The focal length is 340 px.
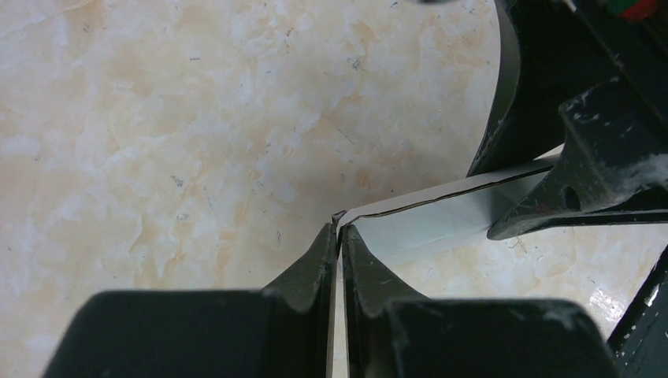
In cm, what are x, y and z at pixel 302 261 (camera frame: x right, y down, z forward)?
(-1.1, 2.2, 10.1)

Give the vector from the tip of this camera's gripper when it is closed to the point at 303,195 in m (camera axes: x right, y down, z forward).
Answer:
(-0.025, -0.015, 0.092)

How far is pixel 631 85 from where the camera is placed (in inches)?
2.61

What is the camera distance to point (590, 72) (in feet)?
0.372

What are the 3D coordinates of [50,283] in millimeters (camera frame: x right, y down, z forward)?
(-194, 64, 226)

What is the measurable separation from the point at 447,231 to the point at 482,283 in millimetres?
106

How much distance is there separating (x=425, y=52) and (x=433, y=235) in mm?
162

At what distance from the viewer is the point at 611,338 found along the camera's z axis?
240mm

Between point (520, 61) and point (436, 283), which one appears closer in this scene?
point (520, 61)

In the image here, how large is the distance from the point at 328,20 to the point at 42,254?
0.260 m

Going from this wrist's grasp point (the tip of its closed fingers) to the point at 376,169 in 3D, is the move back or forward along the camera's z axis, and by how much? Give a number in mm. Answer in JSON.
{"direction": "forward", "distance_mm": 97}

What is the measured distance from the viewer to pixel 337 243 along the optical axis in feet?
0.415

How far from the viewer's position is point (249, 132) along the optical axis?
0.245 metres

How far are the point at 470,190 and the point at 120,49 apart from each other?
0.856 ft

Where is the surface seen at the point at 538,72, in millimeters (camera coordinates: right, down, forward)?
(65, -38, 110)

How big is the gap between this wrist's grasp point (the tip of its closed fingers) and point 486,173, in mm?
77

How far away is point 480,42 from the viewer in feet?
0.857

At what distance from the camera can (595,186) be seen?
0.277ft

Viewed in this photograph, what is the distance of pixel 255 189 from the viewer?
240 mm

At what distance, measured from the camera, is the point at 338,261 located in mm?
126

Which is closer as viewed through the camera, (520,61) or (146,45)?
(520,61)

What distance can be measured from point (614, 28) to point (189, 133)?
0.239 metres

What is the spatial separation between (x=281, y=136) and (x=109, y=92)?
5.07 inches

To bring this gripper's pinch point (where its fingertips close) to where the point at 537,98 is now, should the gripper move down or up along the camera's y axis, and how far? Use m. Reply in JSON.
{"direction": "up", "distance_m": 0.052}

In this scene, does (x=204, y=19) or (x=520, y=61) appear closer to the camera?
(x=520, y=61)
